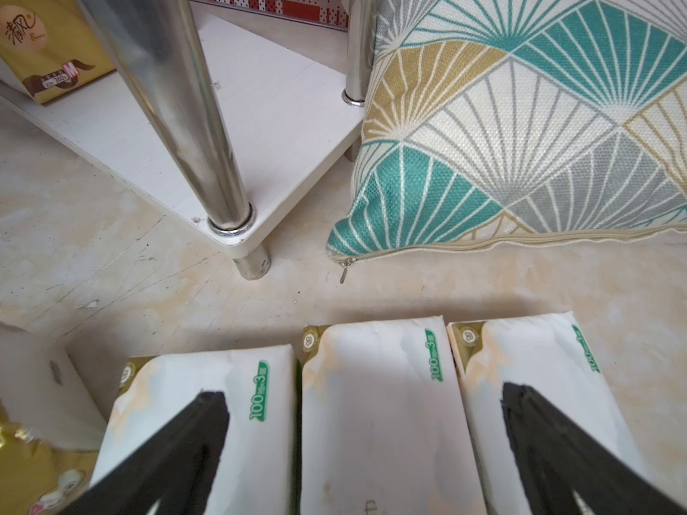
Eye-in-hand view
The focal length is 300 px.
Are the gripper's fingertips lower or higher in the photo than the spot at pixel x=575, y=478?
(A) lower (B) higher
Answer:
B
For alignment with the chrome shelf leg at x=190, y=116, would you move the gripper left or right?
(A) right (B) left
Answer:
B
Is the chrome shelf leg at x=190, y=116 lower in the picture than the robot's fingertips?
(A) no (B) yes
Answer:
A
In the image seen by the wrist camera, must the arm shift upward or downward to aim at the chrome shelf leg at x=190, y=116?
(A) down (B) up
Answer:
B
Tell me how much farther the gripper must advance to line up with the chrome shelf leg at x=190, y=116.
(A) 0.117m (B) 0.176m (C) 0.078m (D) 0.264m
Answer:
C
